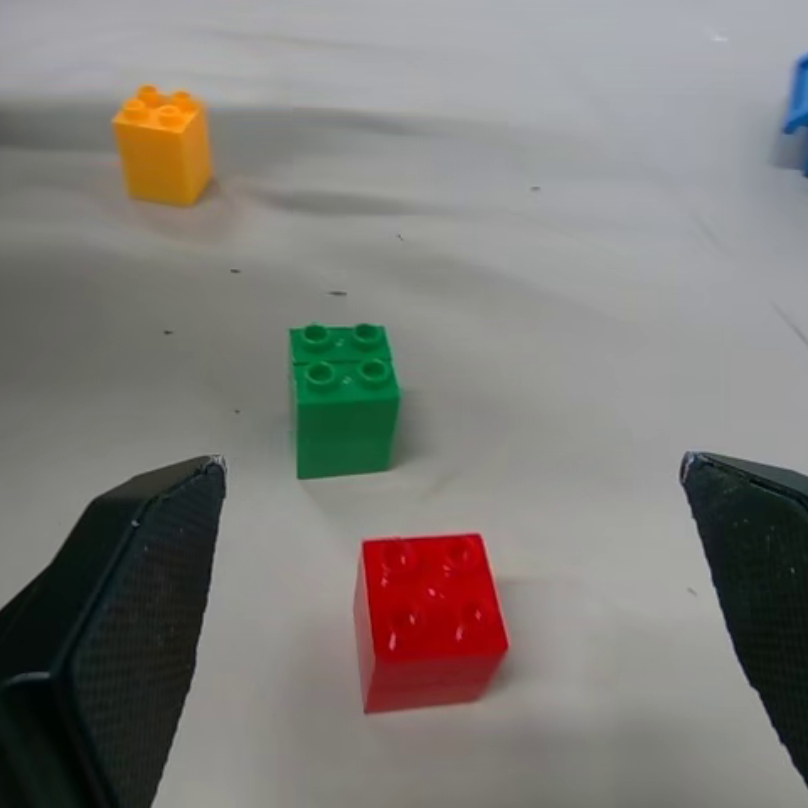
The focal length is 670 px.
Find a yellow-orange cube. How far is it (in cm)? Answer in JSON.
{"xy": [164, 143], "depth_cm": 26.8}
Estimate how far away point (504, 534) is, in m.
0.197
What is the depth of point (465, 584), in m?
0.151
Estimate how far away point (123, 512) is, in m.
0.074
